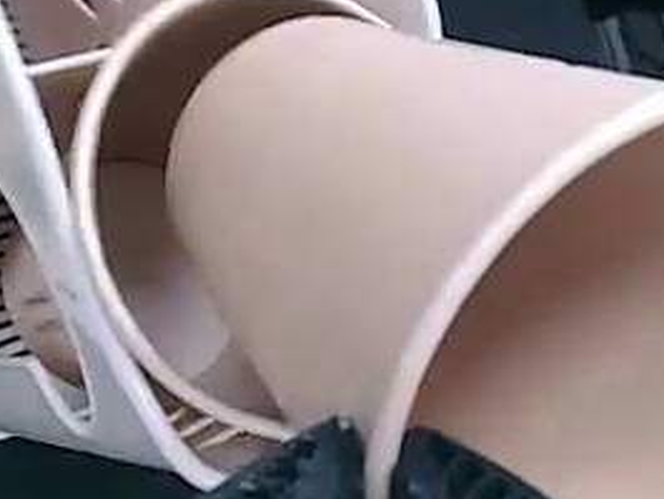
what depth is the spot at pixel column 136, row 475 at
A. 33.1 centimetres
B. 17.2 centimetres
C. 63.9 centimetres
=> A
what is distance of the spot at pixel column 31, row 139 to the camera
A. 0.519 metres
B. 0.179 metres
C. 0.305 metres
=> B
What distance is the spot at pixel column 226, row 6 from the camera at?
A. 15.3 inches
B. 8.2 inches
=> B
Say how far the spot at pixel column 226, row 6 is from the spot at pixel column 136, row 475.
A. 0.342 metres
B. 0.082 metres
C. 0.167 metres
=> C
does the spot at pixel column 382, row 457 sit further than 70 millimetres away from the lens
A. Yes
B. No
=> A
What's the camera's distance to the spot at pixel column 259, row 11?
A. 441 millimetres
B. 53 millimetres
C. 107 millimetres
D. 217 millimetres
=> D
